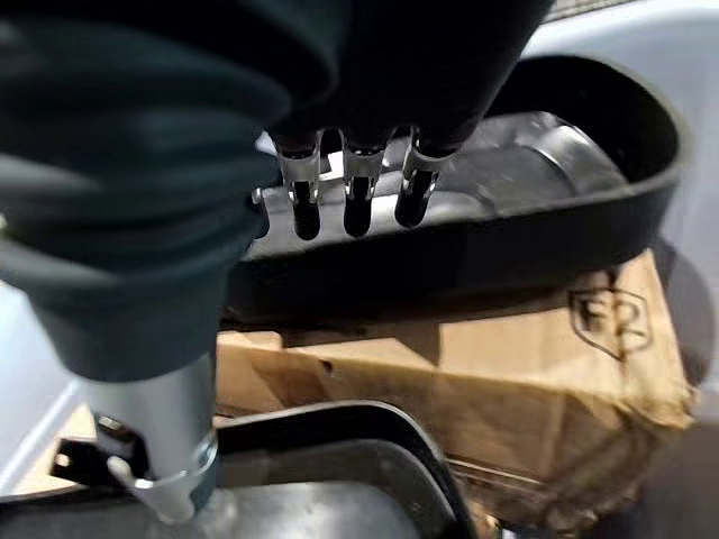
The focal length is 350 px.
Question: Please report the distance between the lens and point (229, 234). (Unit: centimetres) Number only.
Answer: 6.1

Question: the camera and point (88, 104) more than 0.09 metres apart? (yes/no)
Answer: no

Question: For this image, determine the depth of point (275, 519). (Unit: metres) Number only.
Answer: 0.161

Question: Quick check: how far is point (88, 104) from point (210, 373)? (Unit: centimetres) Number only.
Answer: 5.2

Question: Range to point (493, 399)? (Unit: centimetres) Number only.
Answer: 15.6

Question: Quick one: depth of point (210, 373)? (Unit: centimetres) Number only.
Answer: 7.5

